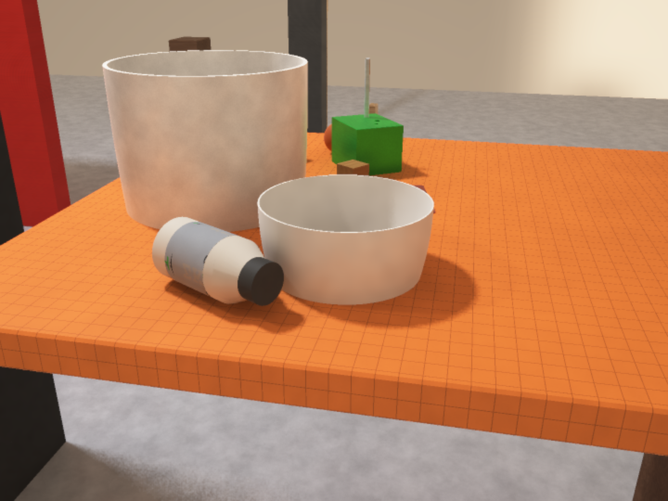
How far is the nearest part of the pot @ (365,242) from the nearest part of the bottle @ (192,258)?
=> Approx. 0.7 centimetres
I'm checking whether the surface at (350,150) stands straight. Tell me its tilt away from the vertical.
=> Approx. 0°
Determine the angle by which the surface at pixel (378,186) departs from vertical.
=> Approx. 1°
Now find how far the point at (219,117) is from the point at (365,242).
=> Approx. 18.4 centimetres
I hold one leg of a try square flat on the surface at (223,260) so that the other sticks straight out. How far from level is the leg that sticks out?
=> Approx. 39°
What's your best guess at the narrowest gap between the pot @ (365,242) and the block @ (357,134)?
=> Approx. 17.6 centimetres
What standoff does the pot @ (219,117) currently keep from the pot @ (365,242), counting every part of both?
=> Approx. 4.8 centimetres
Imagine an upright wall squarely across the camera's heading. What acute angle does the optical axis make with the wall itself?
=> Approx. 67°
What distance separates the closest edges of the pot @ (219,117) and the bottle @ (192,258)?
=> Approx. 6.7 centimetres
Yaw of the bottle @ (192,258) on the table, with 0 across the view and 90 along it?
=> Approx. 40°
